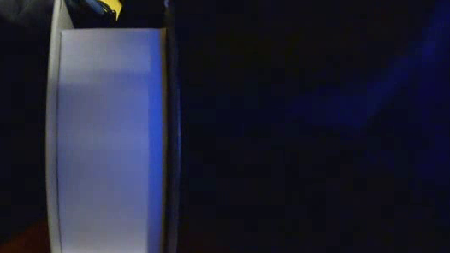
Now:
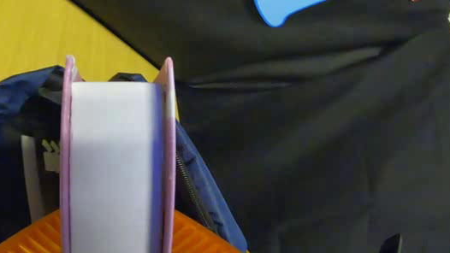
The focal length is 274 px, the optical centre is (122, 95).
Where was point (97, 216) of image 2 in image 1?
moved
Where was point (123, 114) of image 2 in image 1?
moved
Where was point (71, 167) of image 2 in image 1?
moved
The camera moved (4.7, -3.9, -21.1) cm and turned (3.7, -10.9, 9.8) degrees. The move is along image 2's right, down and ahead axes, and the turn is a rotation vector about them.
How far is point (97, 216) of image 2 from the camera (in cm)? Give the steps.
Same point in image 1: it moved, so can't triangulate
Depth ≈ 8.7 cm
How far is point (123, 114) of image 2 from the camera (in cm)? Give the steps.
Same point in image 1: it moved, so can't triangulate
Depth ≈ 9.8 cm
